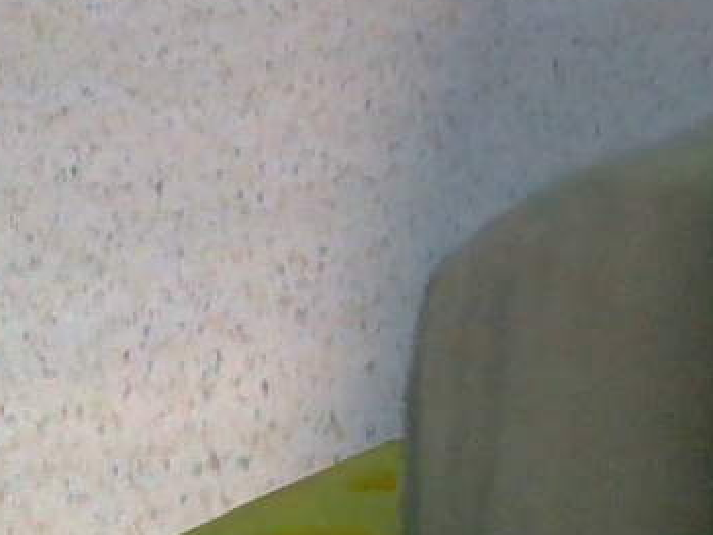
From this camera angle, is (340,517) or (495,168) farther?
(495,168)

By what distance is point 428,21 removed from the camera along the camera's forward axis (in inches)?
14.17

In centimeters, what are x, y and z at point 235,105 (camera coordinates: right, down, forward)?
(-5.1, -6.9, 34.0)

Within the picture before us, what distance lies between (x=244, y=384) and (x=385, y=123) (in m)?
0.123

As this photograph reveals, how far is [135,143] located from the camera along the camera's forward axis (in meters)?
0.333

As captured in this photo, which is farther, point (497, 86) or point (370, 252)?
point (497, 86)

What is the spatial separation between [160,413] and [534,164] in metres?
0.168

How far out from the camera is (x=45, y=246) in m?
0.311

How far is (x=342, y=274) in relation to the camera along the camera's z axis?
0.975 ft

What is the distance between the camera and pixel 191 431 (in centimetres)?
27.2

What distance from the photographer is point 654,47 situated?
1.131 ft

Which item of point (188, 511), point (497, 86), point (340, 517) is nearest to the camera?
point (340, 517)

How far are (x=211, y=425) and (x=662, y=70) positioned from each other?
0.785 feet

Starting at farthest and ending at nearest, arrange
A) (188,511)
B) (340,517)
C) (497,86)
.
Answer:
(497,86) → (188,511) → (340,517)

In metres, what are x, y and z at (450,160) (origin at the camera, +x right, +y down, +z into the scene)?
(0.039, -0.044, 0.320)

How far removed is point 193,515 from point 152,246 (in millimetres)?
102

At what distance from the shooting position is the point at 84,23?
0.370 meters

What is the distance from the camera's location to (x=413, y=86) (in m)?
0.340

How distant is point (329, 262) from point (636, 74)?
0.161 metres

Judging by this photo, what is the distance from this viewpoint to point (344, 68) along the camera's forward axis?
1.141 ft

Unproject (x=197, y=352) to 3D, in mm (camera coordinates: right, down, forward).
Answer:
(-55, 29, 286)

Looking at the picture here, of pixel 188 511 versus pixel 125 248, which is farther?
pixel 125 248

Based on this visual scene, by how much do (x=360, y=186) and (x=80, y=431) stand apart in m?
0.132
